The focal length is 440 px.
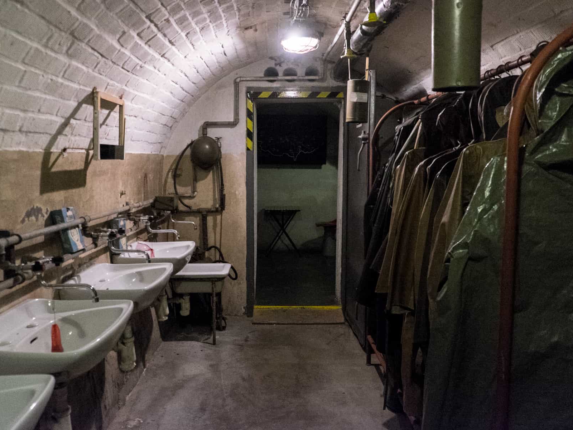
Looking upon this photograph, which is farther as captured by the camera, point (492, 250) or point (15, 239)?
point (15, 239)

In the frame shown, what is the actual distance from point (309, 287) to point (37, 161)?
376 cm

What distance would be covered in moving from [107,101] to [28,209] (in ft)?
2.52

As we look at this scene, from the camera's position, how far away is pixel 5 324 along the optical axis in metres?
1.85

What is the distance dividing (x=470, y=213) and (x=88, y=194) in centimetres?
224

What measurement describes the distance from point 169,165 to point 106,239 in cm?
169

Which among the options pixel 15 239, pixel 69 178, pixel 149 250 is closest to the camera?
pixel 15 239

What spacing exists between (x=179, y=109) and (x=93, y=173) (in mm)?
1470

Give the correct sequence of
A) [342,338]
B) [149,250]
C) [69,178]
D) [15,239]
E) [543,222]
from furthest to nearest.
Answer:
1. [342,338]
2. [149,250]
3. [69,178]
4. [15,239]
5. [543,222]

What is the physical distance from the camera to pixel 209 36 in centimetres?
306

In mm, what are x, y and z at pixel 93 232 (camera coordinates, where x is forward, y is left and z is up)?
(2777, 1230, -108)

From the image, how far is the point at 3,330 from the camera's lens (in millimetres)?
1824

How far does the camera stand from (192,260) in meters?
4.32

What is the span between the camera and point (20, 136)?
6.42 ft

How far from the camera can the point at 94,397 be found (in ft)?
8.13

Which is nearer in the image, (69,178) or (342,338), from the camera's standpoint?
(69,178)

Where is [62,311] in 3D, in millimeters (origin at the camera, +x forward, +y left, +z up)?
(2103, 1083, -466)

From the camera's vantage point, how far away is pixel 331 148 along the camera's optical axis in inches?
288

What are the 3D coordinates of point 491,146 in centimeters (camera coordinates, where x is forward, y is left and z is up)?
(162, -75, 25)

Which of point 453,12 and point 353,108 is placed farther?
point 353,108

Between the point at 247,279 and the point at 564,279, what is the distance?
3411mm

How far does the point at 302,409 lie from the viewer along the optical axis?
2875 mm

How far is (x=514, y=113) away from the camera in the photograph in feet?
4.65
